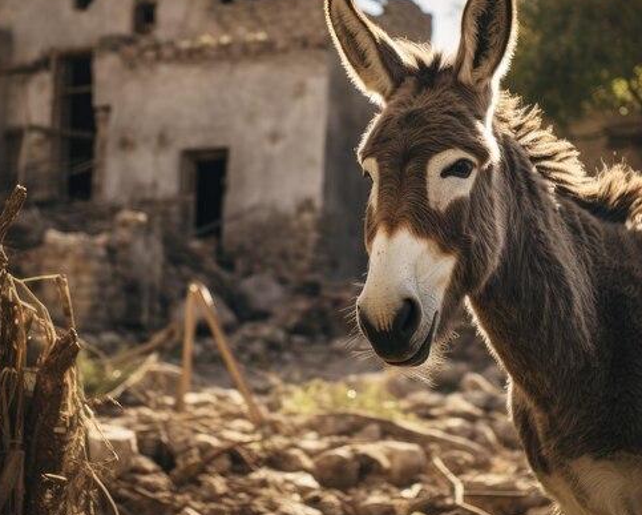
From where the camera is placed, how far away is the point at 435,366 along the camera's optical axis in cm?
301

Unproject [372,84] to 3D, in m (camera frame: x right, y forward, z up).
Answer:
(0.18, 3.30, 0.61)

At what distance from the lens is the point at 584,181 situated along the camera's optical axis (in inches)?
139

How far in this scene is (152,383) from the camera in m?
8.73

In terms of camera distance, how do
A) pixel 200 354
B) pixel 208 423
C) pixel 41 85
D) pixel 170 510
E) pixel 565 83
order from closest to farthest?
pixel 170 510 → pixel 208 423 → pixel 200 354 → pixel 565 83 → pixel 41 85

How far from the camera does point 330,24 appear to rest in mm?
3293

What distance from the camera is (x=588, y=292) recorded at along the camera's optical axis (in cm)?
311

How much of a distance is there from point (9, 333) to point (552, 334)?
1.86 meters

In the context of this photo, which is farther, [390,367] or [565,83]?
[565,83]

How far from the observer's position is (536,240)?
10.2 feet

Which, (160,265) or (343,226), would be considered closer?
(160,265)

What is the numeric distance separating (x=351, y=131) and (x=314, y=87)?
143cm

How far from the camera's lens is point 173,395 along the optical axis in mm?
8765

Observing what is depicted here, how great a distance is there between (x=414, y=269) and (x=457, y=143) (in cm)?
46

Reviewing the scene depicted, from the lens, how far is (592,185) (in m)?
3.54

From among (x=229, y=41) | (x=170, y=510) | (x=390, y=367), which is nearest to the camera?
(x=390, y=367)

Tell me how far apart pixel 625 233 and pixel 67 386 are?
6.76 ft

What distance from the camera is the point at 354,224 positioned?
745 inches

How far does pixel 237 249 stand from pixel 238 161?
175cm

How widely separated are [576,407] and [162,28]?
21347 millimetres

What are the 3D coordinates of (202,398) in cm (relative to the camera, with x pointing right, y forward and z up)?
(-106, 853, -126)

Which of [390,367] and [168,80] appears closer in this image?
[390,367]

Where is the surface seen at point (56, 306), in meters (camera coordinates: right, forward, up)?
(-3.62, 13.03, -0.67)
